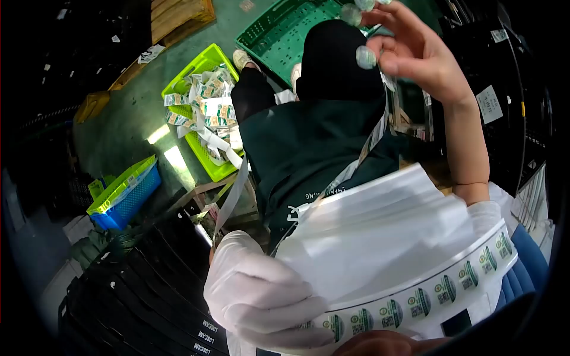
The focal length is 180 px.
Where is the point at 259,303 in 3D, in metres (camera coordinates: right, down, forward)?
(-0.013, 0.074, 0.090)

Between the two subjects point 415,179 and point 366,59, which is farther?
point 415,179

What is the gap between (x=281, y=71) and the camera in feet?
2.670

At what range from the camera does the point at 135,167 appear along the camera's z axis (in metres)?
1.103

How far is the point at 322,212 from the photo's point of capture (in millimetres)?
265

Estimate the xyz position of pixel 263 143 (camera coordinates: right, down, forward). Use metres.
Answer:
(-0.050, -0.094, 0.480)

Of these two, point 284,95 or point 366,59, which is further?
point 284,95

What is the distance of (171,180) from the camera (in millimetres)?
1169

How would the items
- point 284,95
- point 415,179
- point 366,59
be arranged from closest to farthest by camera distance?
point 366,59 → point 415,179 → point 284,95

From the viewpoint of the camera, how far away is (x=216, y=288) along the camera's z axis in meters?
0.103

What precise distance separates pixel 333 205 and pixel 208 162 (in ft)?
2.694

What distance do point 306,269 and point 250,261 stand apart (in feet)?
0.208

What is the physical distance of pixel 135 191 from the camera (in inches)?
34.31

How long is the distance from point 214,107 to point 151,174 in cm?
72.9

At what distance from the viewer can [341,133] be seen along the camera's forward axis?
0.349 meters

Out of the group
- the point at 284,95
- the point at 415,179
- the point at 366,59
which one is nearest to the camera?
the point at 366,59

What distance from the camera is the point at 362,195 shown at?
0.806 ft

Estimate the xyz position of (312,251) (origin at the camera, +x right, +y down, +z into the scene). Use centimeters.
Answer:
(2.7, 6.5, 15.2)

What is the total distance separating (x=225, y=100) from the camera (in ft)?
2.441

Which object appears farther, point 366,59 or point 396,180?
point 396,180

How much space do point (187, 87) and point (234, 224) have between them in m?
0.868

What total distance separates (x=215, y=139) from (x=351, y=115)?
2.357 ft

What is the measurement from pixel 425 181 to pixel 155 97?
1.379 m
